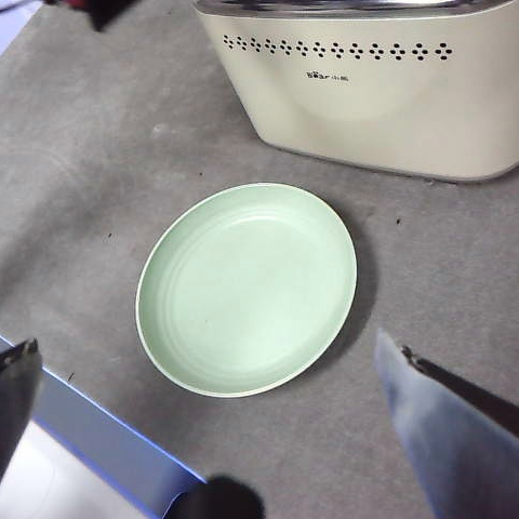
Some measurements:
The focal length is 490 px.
How far is it, along the gripper's heading, from the fingertips to the toaster? Use a full sentence. -> Only counting the approach direction, the toaster is forward of the fingertip plane by 24.2 centimetres.
How far is it, along the gripper's heading, from the fingertips to the mint-green plate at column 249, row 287? Use a full sentence. -> Only counting the approach direction, the mint-green plate is forward of the fingertip plane by 27.5 centimetres.
Move the end effector until it points at the toaster — how far in each direction, sideways and vertical? Use a full sentence. -> The gripper is lined up with the toaster once it moves 11.5 centimetres to the right and 5.4 centimetres up.
Tell me the sideways distance I'd have to cover to line up with the mint-green plate. Use a full sentence. -> Taken left-right from the claw, the mint-green plate is located 3.2 centimetres to the right.
